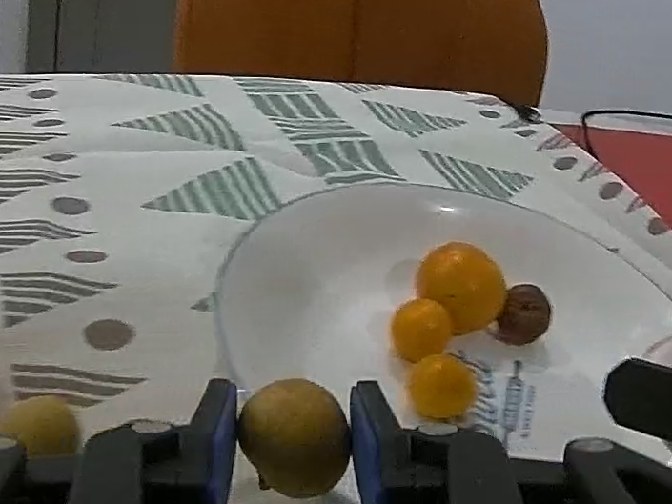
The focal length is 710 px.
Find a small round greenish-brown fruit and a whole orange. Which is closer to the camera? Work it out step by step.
Small round greenish-brown fruit: pixel (295, 437), depth ≈ 13.1 cm
Whole orange: pixel (455, 274), depth ≈ 28.6 cm
Depths: 13.1 < 28.6
Closer to the camera: small round greenish-brown fruit
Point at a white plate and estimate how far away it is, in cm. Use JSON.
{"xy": [312, 287], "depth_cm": 28.6}
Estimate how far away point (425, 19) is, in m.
0.819
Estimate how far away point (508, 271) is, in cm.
32.1
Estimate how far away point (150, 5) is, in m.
1.609
